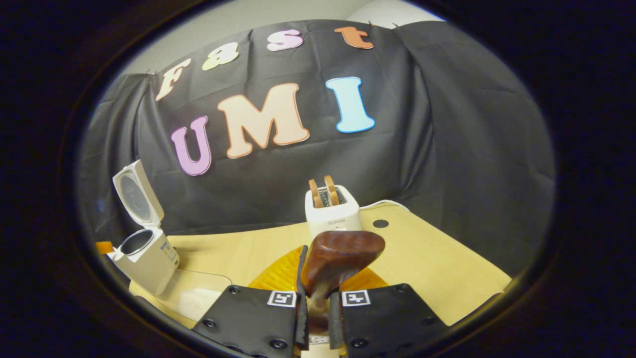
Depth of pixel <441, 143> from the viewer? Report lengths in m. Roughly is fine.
0.60 meters
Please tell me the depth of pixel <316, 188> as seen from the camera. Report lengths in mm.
400 millimeters
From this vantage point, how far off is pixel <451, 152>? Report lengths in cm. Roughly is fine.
56 centimeters
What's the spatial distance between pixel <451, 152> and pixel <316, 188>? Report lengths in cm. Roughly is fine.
70 centimeters
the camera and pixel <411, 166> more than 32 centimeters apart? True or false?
true
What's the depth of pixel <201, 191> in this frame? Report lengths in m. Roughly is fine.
0.64 meters
